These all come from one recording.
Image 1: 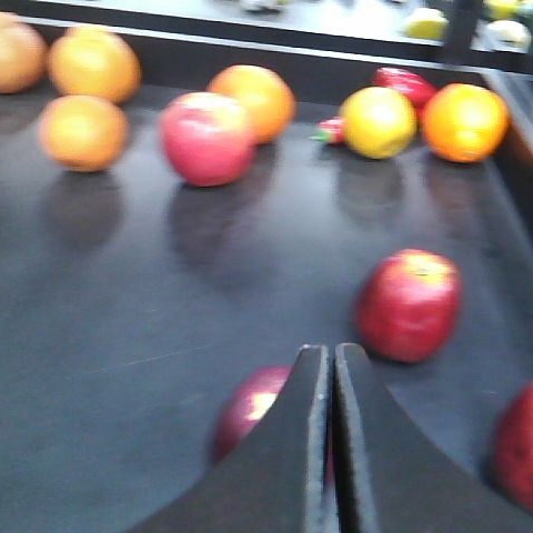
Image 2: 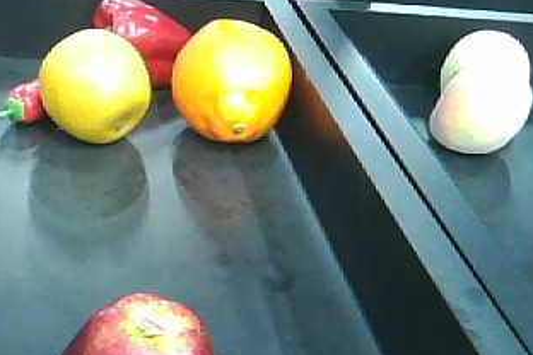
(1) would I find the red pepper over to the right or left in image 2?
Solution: left
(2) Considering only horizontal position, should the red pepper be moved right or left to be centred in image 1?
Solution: left
